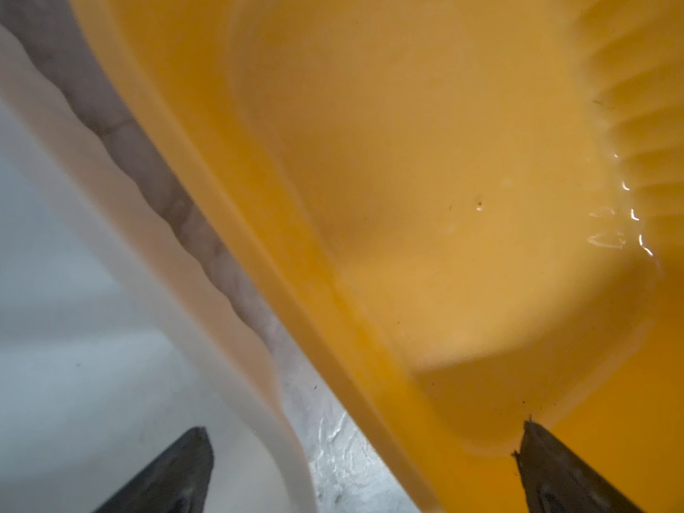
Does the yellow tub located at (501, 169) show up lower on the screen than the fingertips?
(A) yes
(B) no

(B) no

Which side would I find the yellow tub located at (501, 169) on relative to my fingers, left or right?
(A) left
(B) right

(B) right

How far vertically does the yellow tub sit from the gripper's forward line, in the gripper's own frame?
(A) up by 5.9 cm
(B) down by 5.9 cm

(A) up by 5.9 cm

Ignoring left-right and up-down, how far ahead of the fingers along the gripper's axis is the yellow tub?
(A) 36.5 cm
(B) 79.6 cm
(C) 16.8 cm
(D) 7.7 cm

(D) 7.7 cm

